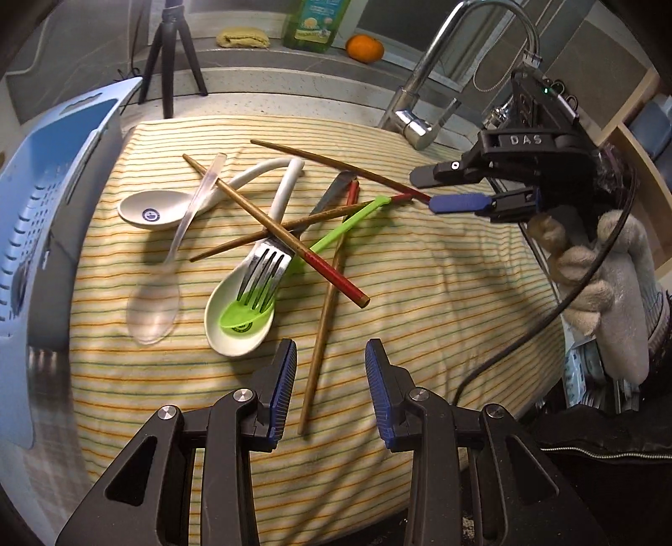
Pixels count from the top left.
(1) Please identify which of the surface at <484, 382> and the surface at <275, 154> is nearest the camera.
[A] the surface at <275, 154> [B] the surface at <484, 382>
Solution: [B]
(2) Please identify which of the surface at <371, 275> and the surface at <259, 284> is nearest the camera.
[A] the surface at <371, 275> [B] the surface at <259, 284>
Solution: [B]
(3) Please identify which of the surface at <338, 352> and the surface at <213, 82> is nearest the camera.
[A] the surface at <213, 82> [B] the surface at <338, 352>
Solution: [B]
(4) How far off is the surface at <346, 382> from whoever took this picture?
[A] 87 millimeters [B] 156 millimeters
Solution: [B]
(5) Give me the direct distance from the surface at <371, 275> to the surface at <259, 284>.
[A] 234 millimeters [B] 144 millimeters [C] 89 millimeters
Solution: [C]
